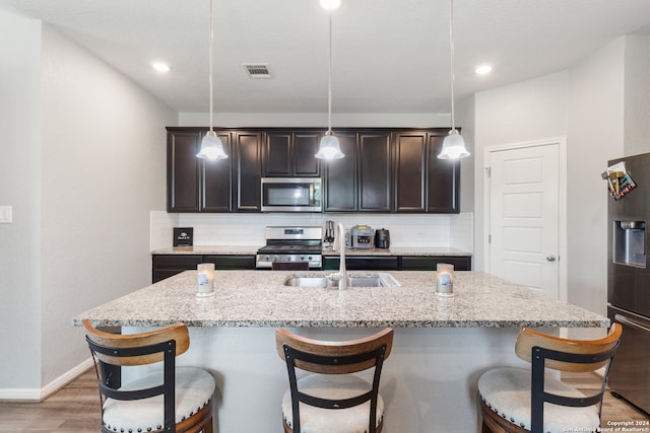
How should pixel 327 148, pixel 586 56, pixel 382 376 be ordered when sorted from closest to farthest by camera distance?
pixel 382 376 → pixel 327 148 → pixel 586 56

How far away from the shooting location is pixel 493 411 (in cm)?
123

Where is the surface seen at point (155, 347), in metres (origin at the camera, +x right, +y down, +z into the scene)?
(-0.60, 0.47, 1.09)

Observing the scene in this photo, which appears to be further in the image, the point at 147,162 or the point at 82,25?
the point at 147,162

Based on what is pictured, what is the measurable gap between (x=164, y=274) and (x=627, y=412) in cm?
415

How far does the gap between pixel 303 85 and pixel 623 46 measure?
105 inches

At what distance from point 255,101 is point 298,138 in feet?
2.15

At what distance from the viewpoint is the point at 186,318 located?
128 centimetres

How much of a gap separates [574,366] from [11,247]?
129 inches

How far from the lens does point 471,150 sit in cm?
336

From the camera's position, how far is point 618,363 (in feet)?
7.13

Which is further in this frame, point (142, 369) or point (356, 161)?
point (356, 161)

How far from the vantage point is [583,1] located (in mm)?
1972

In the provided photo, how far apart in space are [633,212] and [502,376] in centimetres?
165

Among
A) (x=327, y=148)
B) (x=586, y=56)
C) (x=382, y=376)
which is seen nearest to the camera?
(x=382, y=376)

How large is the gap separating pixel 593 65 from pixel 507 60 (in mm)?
693

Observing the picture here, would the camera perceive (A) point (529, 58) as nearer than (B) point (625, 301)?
No

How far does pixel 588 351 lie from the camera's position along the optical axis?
1.05m

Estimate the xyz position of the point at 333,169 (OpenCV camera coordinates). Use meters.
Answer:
(0.11, -0.57, 3.73)

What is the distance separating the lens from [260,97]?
11.5 ft

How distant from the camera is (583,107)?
8.88 feet

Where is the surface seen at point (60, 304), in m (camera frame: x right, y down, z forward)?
(-2.00, 0.67, 2.30)

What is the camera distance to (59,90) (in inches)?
90.5
